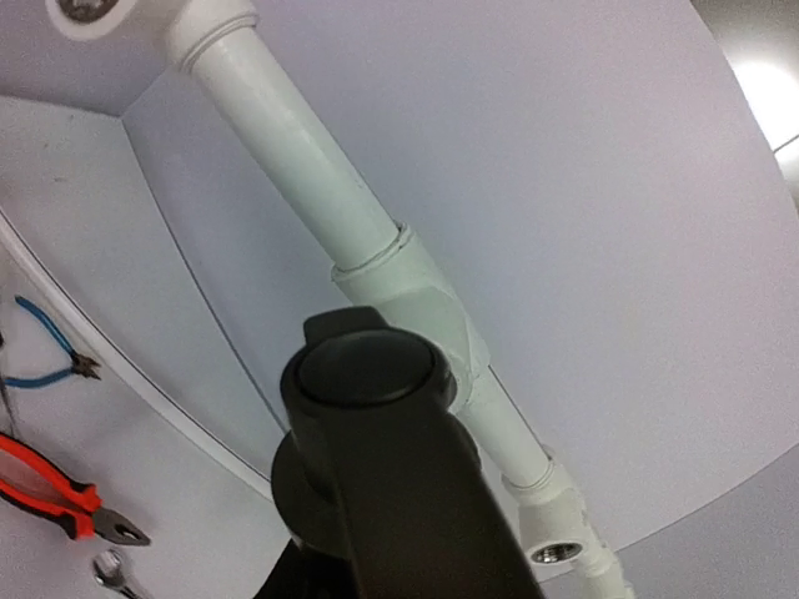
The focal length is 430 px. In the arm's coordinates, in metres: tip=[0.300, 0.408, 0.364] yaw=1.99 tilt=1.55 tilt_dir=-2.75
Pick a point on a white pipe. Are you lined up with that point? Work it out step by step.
White pipe: pixel (237, 69)
Where the gripper would land if it went straight down: (6, 591)
Gap right in the image ≈ -0.106 m (measured parallel to the ground, though from here the point appears right of the landing spot)
Gap up in the image ≈ 0.074 m
Image right, in the arm's axes = (cos(yaw), sin(yaw)) = (cos(1.99), sin(1.99)) = (-0.407, 0.913)
Image up, in the arm's axes = (-sin(yaw), cos(yaw)) = (-0.913, -0.407)
Move = gap right × image right + gap up × image up = -0.106 × (-0.407, 0.913) + 0.074 × (-0.913, -0.407) = (-0.024, -0.127) m
Target = tip + move = (0.300, 0.408) + (-0.024, -0.127) = (0.276, 0.281) m
Distance to move = √((-0.024)² + (-0.127)²) = 0.129 m
Lined up (within 0.02 m)? 0.129 ≥ 0.02, so no
